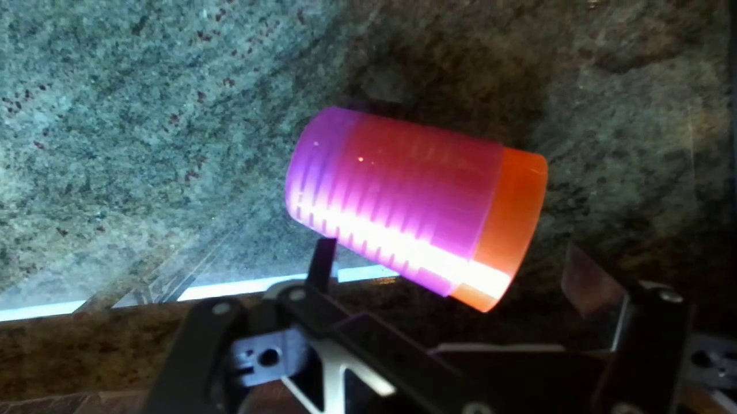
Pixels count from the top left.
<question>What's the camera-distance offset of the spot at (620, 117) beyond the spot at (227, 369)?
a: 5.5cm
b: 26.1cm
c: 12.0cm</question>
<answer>c: 12.0cm</answer>
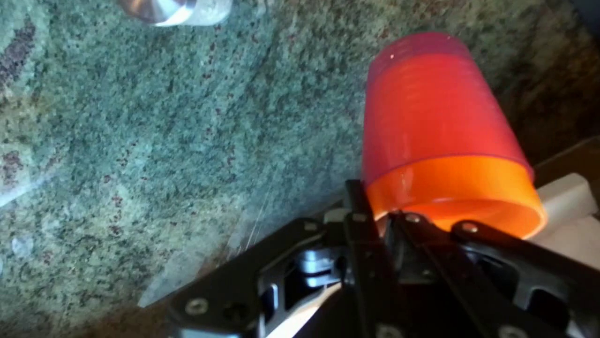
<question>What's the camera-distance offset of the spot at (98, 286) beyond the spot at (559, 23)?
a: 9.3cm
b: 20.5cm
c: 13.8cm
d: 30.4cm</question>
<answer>c: 13.8cm</answer>
